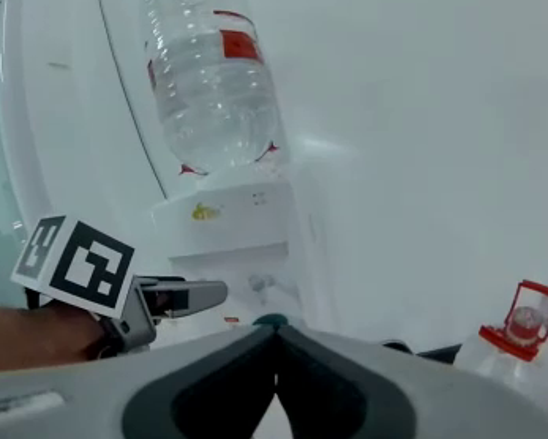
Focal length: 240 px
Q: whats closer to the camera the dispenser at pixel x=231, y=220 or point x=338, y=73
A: Pretty sure it's the dispenser at pixel x=231, y=220.
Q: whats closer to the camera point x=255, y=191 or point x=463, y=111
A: Pretty sure it's point x=255, y=191.
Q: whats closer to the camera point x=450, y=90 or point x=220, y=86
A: Pretty sure it's point x=220, y=86.
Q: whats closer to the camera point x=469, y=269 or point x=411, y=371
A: Pretty sure it's point x=411, y=371.
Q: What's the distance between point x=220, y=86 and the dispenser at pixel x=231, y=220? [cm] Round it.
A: Around 24 cm, point to point.
